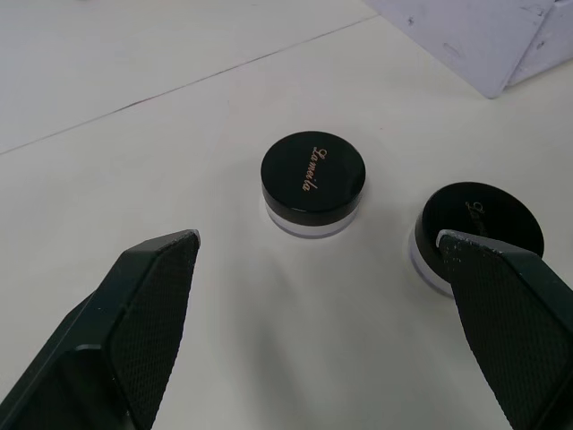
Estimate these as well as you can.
Question: Tell me the distance between the camera and point [491, 65]. Tell me briefly.
Answer: The camera is 22.3 centimetres from point [491, 65].

Question: How far does the camera sit from point [369, 215]? Tell me briefly.
Answer: The camera is 18.9 centimetres from point [369, 215].

Question: For point [381, 211] and point [317, 388], whose distance to the camera is larger? Tell me briefly.
Answer: Looks like point [381, 211].

Question: How far is point [381, 211] located from point [523, 30]? Tell me briefly.
Answer: Somewhere around 13.2 centimetres.

